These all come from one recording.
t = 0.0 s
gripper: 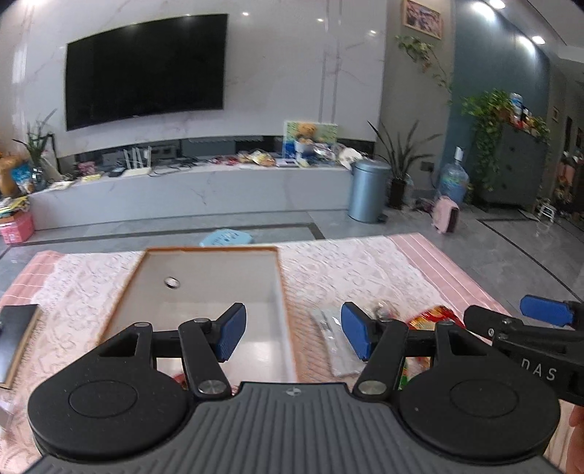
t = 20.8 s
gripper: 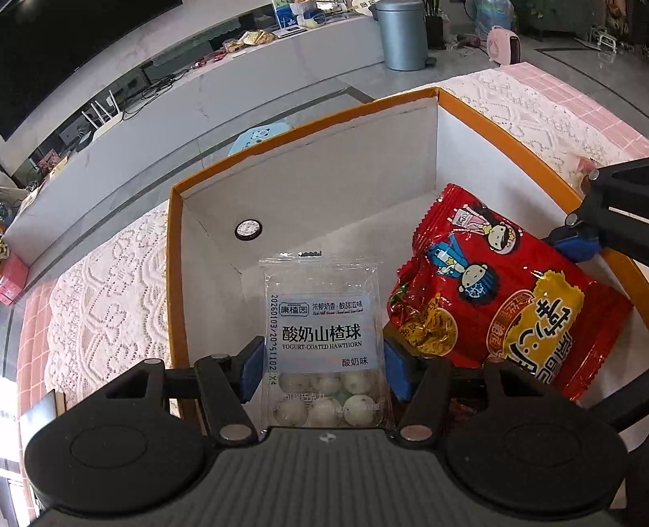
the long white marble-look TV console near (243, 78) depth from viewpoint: 127 centimeters.
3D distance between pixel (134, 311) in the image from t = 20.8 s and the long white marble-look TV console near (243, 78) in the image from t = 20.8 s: 137 centimeters.
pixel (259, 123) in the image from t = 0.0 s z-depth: 178 centimeters.
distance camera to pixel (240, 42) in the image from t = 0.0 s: 144 centimeters.
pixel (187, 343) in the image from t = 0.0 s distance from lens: 8 centimeters.
